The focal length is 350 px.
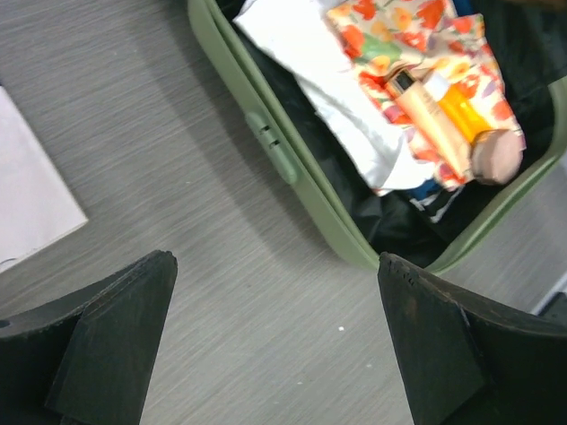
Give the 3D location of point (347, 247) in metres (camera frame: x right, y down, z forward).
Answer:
(0.063, 0.034, 0.348)

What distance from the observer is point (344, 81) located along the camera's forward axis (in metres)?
0.394

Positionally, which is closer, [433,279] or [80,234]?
[433,279]

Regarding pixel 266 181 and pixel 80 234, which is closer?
pixel 80 234

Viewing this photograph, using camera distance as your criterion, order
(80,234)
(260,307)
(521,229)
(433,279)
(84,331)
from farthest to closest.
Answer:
(521,229) > (260,307) > (80,234) > (433,279) > (84,331)

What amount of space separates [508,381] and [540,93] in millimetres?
568

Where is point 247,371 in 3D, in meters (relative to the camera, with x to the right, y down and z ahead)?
(-0.040, 0.177, 0.388)

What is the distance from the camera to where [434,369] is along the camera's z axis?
0.312 ft

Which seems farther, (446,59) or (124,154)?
(446,59)

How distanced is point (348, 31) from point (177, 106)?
205mm

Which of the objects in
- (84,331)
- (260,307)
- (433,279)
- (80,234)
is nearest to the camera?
(84,331)

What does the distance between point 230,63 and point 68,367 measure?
11.70 inches

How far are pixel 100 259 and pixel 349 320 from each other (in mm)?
293

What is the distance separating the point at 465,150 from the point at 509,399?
0.420 meters

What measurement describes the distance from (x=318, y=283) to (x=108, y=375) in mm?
353

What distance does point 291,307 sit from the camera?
41.4 centimetres

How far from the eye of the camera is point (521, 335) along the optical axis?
0.200 feet

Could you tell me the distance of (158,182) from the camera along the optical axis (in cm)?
37.7

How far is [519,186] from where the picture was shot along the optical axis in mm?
405

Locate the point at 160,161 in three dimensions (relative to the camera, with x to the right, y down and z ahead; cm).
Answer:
(-13.3, -5.5, 37.9)

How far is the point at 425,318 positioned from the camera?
10.1 cm

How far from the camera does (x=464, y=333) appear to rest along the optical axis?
80mm

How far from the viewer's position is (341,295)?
0.438m
